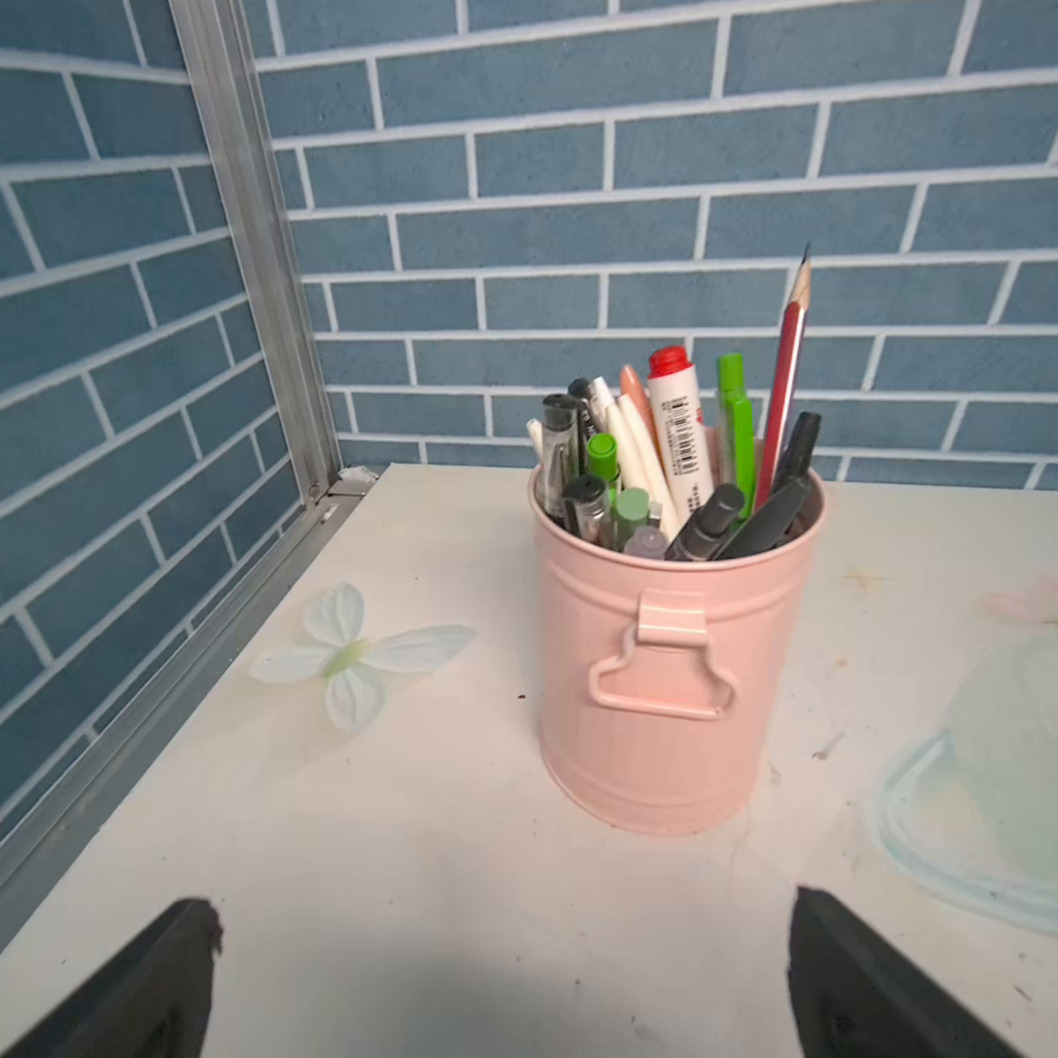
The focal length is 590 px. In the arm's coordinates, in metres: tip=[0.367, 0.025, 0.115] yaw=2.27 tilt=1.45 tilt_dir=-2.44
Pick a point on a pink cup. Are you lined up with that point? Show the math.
Pink cup: at (667, 637)
Where the gripper would land if lowered vertically: below the image
Offset right in the image ~ 0.045 m
Offset up in the image ~ 0.074 m
Image right, in the arm's axes = (cos(yaw), sin(yaw)) = (cos(2.27), sin(2.27)) = (-0.644, 0.765)
Image up, in the arm's axes = (-sin(yaw), cos(yaw)) = (-0.765, -0.644)
Move = offset right * image right + offset up * image up = 0.045 * (-0.644, 0.765) + 0.074 * (-0.765, -0.644) = (-0.086, -0.013) m
New position = tip + move = (0.367, 0.025) + (-0.086, -0.013) = (0.281, 0.012) m
Length of the move = sqrt((-0.086)**2 + (-0.013)**2) = 0.087 m
Lined up (within 0.02 m)? 0.087 >= 0.02, so no
